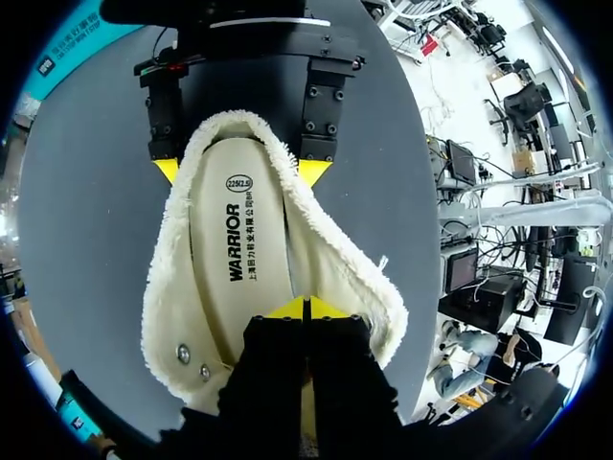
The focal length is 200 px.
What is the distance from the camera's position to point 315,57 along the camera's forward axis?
73 millimetres

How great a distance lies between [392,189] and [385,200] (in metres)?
0.014

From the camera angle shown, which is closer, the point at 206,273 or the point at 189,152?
the point at 189,152

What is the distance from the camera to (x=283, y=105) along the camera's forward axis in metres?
0.151

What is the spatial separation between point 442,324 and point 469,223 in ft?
3.203

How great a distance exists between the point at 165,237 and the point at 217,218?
0.146ft

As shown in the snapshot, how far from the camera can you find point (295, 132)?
0.154 meters

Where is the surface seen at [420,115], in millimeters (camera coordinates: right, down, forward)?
(134, -132, 190)

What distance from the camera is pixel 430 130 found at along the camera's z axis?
1.192 m

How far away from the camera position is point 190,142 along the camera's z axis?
3.67 inches

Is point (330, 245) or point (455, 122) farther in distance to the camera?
point (455, 122)

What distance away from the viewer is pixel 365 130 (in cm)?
16.9

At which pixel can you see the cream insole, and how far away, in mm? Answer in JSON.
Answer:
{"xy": [239, 259], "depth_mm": 121}

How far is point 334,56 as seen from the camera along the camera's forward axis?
7.1 centimetres

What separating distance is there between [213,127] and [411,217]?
183 millimetres

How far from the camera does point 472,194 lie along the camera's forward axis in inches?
34.79

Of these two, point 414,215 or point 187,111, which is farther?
point 414,215

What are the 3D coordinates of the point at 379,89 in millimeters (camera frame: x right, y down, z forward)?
(78, -148, 175)
